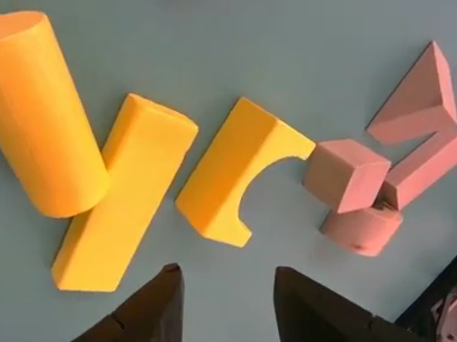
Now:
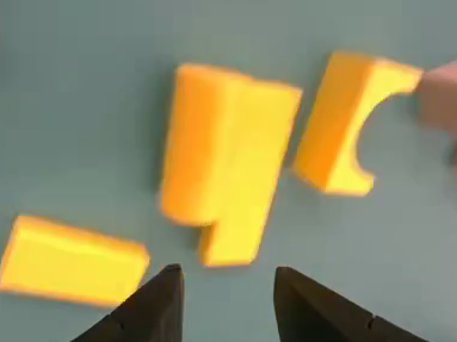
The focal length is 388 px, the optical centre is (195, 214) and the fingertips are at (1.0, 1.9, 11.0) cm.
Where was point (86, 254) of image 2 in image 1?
out of view
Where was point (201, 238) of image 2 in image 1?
[58, 256]
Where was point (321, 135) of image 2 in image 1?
[211, 178]
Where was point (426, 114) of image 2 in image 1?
[311, 183]
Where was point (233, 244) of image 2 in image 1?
[97, 268]
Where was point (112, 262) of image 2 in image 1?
out of view
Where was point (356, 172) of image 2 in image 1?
[238, 223]
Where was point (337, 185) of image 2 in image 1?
[216, 231]
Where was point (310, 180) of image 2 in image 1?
[190, 220]
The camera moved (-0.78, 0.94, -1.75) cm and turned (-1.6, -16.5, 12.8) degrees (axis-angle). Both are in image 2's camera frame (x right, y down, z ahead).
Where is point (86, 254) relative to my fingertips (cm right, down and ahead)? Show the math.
Match in image 1: out of view, so can't triangulate
Estimated depth: about 16.9 cm
Right of the camera = (x - centre x) * depth / focal length = (86 - 195) * 16.9 / 388 = -4.7 cm
Down from the camera = (y - centre y) * depth / focal length = (254 - 214) * 16.9 / 388 = 1.7 cm
Offset = (right, down, depth) - fingertips = (-4.7, 1.7, 16.9) - (1.0, 1.9, 11.0) = (-5.7, -0.2, 5.9) cm
Is that point where the fingertips would close? no
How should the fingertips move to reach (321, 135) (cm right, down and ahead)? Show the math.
Match in image 1: (211, 178)
Lens distortion: small
Corrected for the turn = (211, 178) rotated by (1.6, 16.5, -12.8) degrees = (316, 149)
Disparity in y = 149 - 135 = 14 px
Pixels from centre = 149 - 214 = -65 px
Depth = (focal length * move down - pixels from centre * move ahead) / disparity = (388 * 0.94 - (-65) * (-1.75)) / 14 = (364.72 - 113.75) / 14 = 250.97 / 14 = 17.9 cm
Right of the camera = (x - centre x) * depth / focal length = (321 - 195) * 17.9 / 388 = 5.8 cm
Down from the camera = (y - centre y) * depth / focal length = (135 - 214) * 17.9 / 388 = -3.6 cm
Offset = (right, down, depth) - fingertips = (5.8, -3.6, 17.9) - (1.0, 1.9, 11.0) = (4.8, -5.5, 6.9) cm
Is that point where the fingertips would close? no
